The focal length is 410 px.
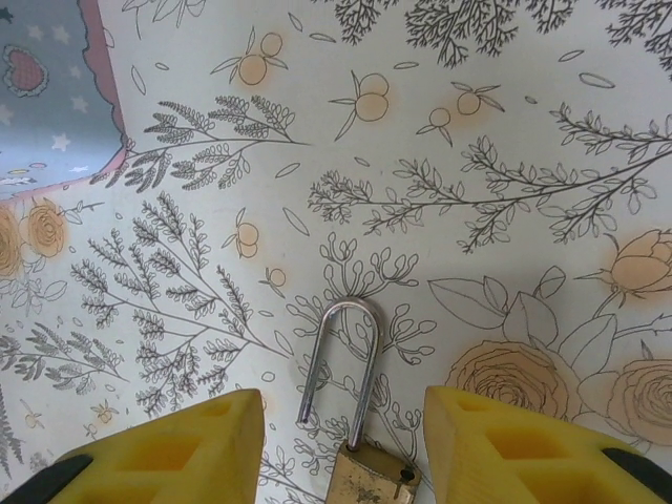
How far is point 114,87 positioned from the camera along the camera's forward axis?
17.2cm

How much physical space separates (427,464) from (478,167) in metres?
0.10

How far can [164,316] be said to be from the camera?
0.596ft

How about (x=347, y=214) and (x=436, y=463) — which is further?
(x=347, y=214)

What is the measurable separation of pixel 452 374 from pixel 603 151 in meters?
0.08

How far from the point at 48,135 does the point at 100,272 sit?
0.231ft

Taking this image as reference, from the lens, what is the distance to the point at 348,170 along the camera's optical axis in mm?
140

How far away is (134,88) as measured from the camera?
169 mm

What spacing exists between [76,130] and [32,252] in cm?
9.3

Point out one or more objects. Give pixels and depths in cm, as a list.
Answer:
- padlock (368, 478): 14.0 cm

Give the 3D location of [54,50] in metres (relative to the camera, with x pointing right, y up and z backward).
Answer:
(-0.104, 0.073, -0.148)

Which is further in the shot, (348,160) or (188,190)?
(188,190)

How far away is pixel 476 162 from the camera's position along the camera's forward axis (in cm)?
12.4

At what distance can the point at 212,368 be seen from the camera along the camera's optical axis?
17.5 cm

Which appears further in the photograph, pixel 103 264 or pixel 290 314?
pixel 103 264

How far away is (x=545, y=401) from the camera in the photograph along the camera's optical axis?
0.415 ft

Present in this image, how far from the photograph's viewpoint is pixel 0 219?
0.22 meters

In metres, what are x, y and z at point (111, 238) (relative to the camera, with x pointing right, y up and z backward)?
(-0.104, 0.006, -0.187)
